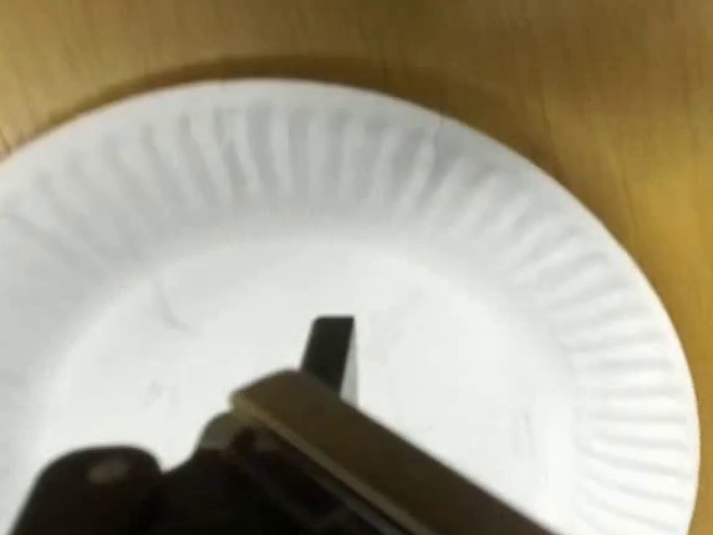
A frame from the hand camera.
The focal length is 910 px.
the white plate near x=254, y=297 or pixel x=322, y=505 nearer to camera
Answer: pixel x=322, y=505
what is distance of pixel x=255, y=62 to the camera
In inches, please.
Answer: 8.9 in
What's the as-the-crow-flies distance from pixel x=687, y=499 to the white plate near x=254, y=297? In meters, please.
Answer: 0.136 m
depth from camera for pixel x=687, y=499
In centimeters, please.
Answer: 25.9 cm
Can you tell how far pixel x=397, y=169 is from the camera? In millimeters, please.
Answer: 233 mm
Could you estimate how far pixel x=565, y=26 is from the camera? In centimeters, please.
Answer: 22.2 cm
